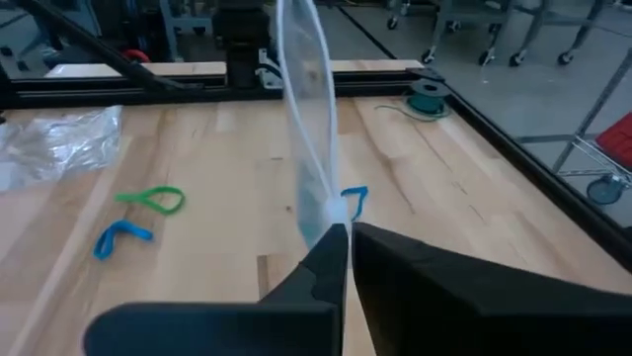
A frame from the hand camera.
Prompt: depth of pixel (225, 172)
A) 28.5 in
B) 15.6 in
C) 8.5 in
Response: B) 15.6 in

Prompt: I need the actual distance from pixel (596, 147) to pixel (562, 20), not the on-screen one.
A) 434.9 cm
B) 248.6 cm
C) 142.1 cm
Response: B) 248.6 cm

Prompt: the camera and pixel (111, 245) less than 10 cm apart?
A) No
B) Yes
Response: A) No

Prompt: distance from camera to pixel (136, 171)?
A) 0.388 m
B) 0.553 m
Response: A) 0.388 m

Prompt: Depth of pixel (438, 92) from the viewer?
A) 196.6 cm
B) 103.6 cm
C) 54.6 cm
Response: C) 54.6 cm

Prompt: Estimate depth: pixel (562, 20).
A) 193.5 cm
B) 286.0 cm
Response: B) 286.0 cm

